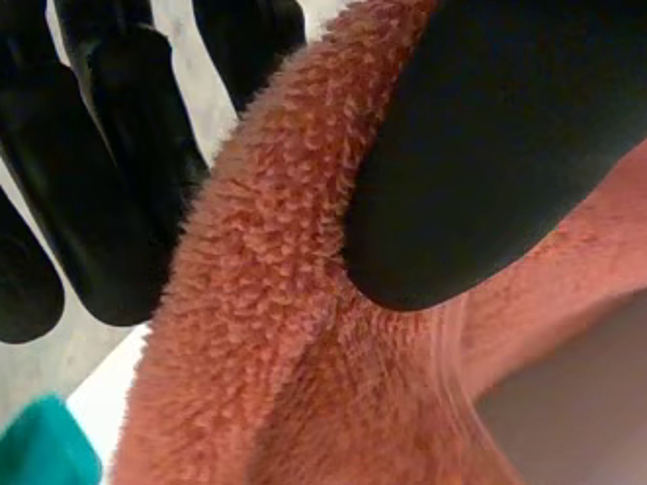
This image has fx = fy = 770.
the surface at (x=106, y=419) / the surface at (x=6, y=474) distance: 12.0 centimeters
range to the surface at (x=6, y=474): 49.0 centimeters
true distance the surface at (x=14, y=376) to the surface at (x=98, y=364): 7.5 centimeters
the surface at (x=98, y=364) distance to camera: 65.9 centimeters
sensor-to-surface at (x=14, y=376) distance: 61.8 centimeters
